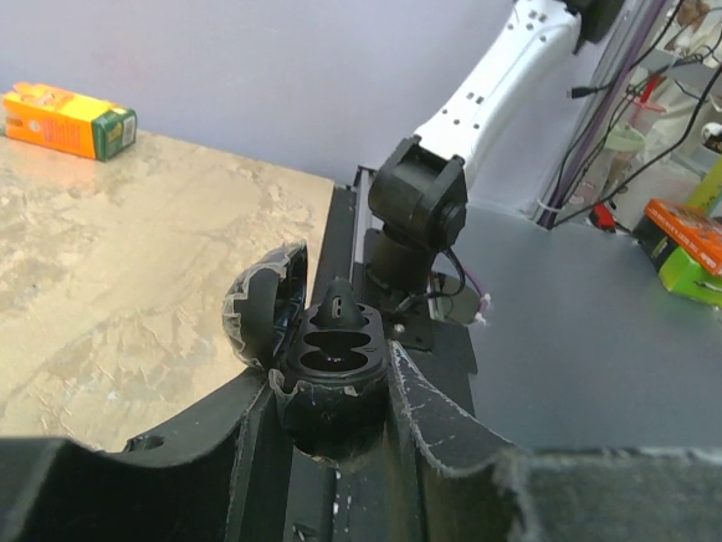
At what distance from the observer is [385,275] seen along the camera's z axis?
496 millimetres

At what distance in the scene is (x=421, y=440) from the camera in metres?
0.074

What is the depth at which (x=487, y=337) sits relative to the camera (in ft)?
1.615

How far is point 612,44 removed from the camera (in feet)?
2.089

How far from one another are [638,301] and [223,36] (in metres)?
0.666

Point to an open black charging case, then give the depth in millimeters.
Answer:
[331, 358], 117 millimeters

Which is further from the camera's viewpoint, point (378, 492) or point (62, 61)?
point (62, 61)

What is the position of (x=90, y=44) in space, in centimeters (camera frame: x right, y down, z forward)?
(-37.5, -31.4, 66.9)

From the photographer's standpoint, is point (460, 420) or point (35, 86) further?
point (35, 86)

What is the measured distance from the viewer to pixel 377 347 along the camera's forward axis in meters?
0.122

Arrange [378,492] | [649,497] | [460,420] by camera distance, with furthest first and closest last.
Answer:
[378,492], [460,420], [649,497]

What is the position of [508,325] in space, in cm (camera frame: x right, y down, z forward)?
(16.0, 5.8, 52.0)

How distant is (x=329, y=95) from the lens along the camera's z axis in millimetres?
696

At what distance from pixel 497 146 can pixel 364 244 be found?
29.4 cm

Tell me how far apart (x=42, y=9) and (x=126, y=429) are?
0.624 m

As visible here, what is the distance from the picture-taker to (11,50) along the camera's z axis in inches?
26.67

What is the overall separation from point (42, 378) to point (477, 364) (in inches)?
13.82

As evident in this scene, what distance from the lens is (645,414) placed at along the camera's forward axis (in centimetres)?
45.9
